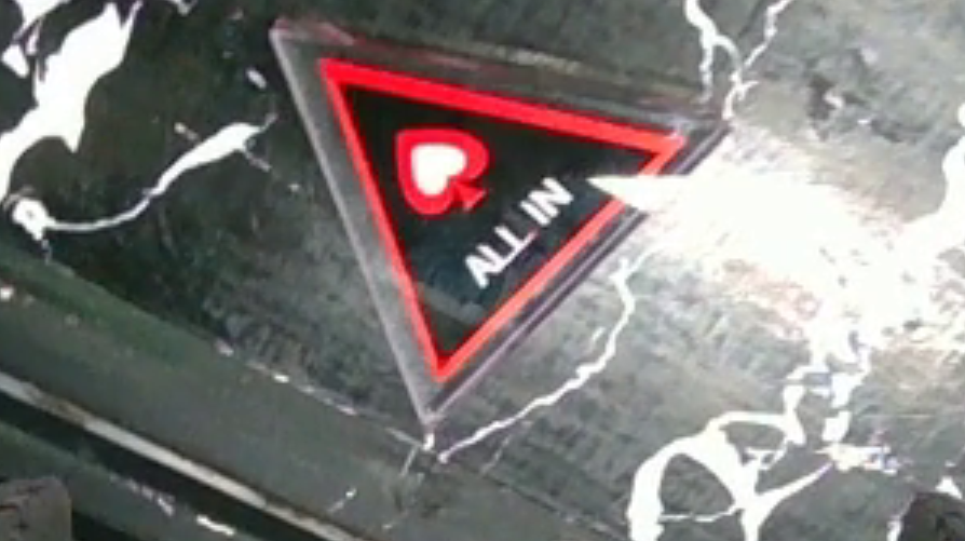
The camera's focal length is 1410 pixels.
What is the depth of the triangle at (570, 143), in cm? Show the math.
Actual size ≈ 5.7 cm
Endpoints: (349, 226), (692, 98)
Size in the image = √((692 − 349)² + (226 − 98)²) = 366 px
Distance = focal length × actual size ÷ size in the image = 1410 × 5.7 ÷ 366 = 22.0 cm
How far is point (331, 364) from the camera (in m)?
0.239
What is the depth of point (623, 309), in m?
0.236
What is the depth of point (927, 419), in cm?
24.6
